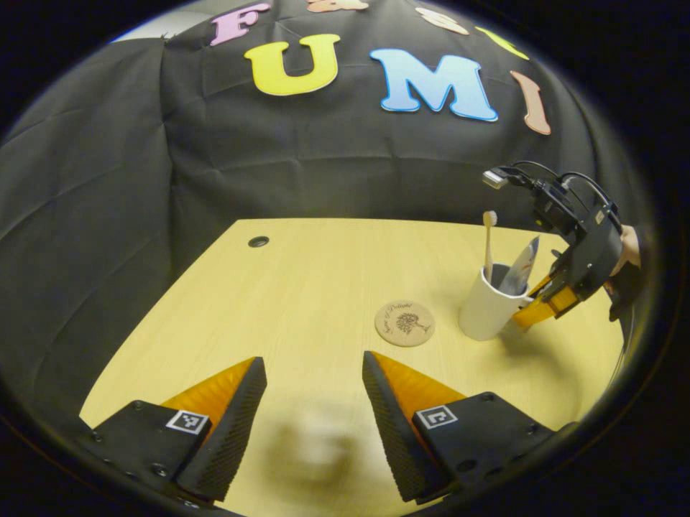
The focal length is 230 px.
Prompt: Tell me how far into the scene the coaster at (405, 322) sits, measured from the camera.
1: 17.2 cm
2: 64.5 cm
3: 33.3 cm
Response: 3: 33.3 cm

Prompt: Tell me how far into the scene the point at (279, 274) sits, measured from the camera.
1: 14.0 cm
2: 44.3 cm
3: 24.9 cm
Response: 2: 44.3 cm

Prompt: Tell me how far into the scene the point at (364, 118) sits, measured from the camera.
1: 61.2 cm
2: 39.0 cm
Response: 1: 61.2 cm

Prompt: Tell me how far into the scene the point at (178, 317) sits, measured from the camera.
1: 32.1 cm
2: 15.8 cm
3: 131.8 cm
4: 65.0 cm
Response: 1: 32.1 cm

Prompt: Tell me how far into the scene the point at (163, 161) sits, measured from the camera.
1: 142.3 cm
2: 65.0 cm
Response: 2: 65.0 cm

